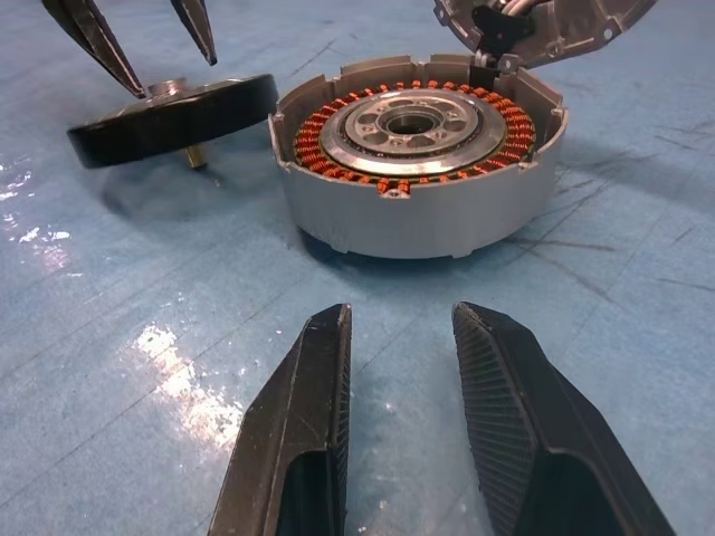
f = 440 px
Roughly how much farther back than the spot at 297,411 is the spot at 431,266? -> 74 mm
Depth to the housing at 413,146, please. -> 141 mm
Depth check: is the spot at 57,313 in front of the spot at 283,429 from the camera's point of view? (Y/N) -> N
How far apart are the spot at 297,411 and the housing at 413,146 in real space, point to point? -> 101 mm
